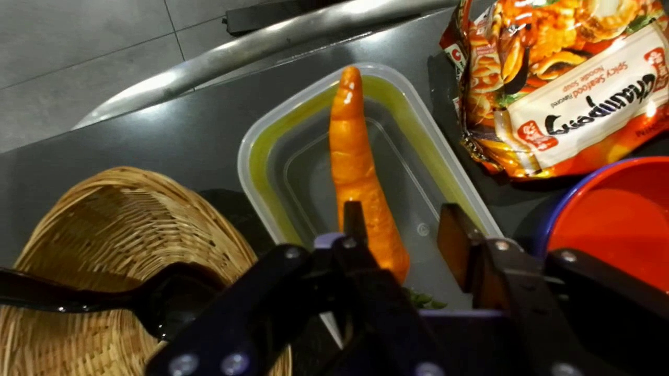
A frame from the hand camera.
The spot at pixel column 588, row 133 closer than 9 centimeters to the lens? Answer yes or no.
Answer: no
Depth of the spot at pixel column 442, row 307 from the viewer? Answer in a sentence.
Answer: I'd estimate 28.3 centimeters.
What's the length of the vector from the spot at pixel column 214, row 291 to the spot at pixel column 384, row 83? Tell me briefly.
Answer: Around 18.8 centimeters, point to point.
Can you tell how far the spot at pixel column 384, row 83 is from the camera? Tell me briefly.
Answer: 27.2 centimeters or so.
